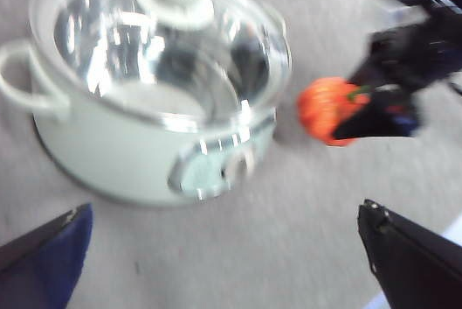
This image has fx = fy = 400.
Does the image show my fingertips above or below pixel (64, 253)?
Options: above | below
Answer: above
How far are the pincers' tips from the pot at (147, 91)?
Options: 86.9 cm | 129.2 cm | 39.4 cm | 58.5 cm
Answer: 39.4 cm
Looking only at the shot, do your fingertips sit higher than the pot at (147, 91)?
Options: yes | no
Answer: no
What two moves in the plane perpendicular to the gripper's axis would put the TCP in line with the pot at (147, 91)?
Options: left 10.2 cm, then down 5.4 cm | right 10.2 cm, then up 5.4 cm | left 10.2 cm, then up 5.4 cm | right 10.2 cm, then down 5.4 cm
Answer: left 10.2 cm, then down 5.4 cm
